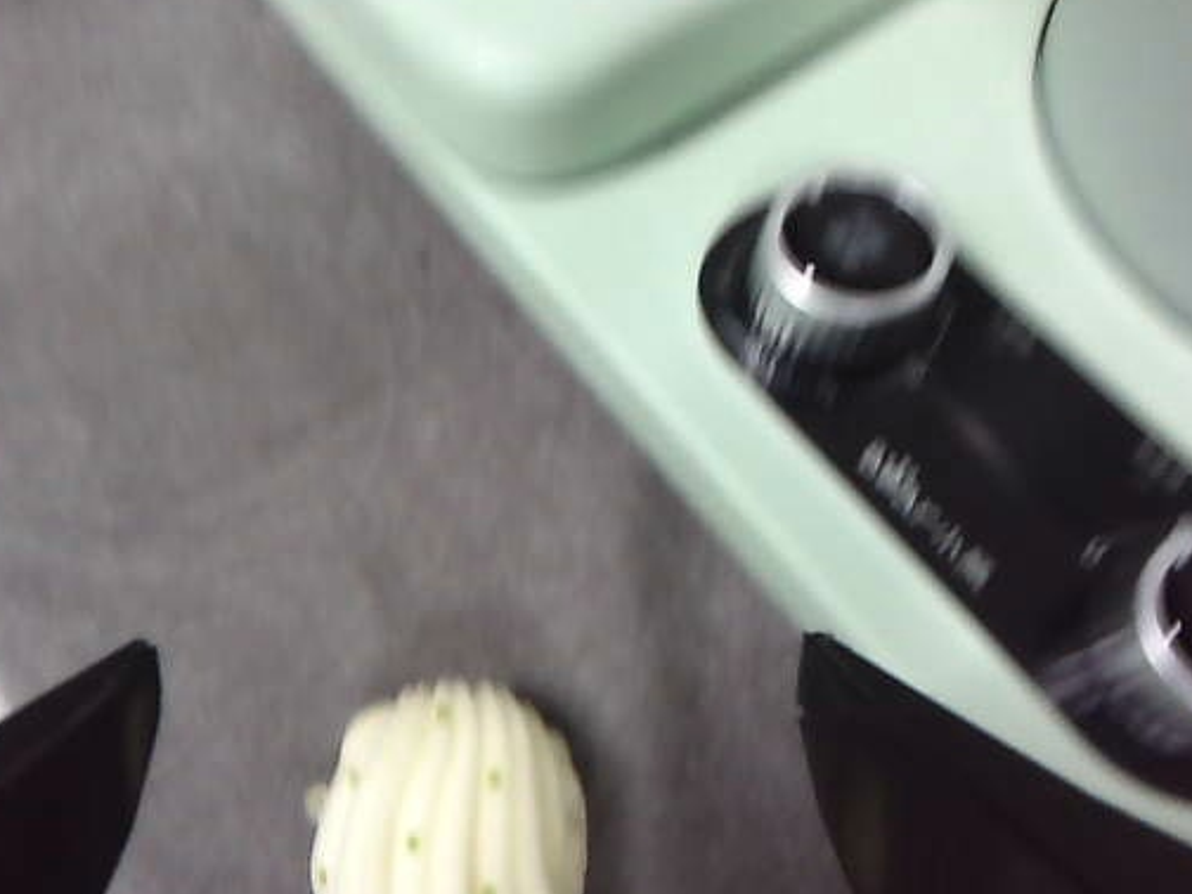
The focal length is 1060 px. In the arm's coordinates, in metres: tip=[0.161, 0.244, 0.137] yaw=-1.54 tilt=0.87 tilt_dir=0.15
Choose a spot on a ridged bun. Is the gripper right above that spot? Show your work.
Ridged bun: pixel (448, 824)
Going straight down, the gripper lands at: (543, 796)
Error right in the image ≈ -0.017 m
Error up in the image ≈ -0.005 m
Image right, in the arm's axes = (cos(yaw), sin(yaw)) = (cos(-1.54), sin(-1.54)) = (0.031, -1.000)
Image up, in the arm's axes = (-sin(yaw), cos(yaw)) = (1.000, 0.031)
Move = error right · image right + error up · image up = -0.017 · (0.031, -1.000) + (-0.005) · (1.000, 0.031) = (-0.006, 0.017) m
Goal = tip + move = (0.161, 0.244) + (-0.006, 0.017) = (0.155, 0.261) m
Length of the move = √((-0.006)² + 0.017²) = 0.018 m
Lined up (within 0.02 m)? 0.018 < 0.02, so yes
